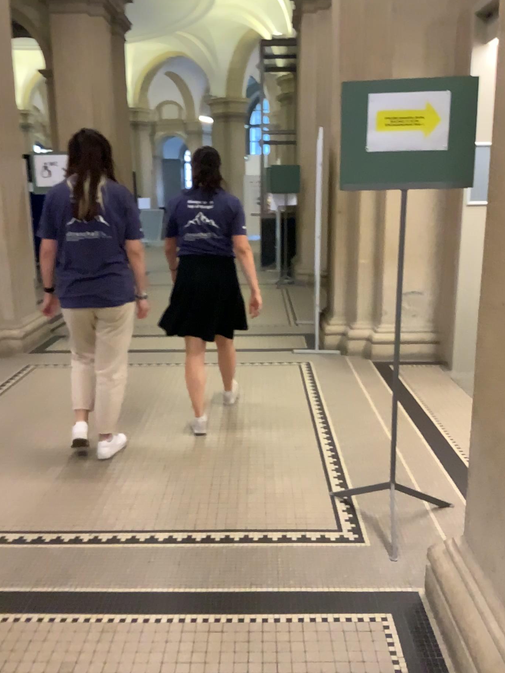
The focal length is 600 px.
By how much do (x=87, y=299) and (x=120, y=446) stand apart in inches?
35.8

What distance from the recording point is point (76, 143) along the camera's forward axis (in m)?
2.92

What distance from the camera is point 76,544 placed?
8.18 feet

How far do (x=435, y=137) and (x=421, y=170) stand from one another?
0.13m

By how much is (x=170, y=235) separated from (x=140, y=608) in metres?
2.08

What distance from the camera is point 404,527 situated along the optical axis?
2.51 metres

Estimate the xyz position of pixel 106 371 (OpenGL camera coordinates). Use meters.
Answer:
(-0.80, -0.19, -3.31)

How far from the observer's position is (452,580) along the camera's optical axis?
1.92 m

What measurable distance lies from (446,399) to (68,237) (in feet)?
9.01

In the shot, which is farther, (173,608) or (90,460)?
(90,460)

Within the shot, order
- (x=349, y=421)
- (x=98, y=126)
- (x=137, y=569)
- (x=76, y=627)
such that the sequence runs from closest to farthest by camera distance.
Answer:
(x=76, y=627) < (x=137, y=569) < (x=98, y=126) < (x=349, y=421)

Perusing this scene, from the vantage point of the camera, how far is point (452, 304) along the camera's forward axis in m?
4.87

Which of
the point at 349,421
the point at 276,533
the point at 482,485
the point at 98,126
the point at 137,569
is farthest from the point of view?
the point at 349,421

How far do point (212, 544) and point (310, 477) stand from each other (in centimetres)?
72

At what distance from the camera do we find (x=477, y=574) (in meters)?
1.82

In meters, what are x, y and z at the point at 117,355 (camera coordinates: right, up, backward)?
(-0.75, -0.10, -3.35)

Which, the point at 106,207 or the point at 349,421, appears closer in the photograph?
the point at 106,207

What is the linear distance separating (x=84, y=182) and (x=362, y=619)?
2.28 m

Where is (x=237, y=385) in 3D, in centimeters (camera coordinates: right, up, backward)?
(-11, -37, -449)

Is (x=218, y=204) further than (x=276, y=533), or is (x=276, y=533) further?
(x=218, y=204)

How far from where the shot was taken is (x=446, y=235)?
187 inches

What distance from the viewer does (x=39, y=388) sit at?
4306 millimetres

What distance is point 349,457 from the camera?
324 cm
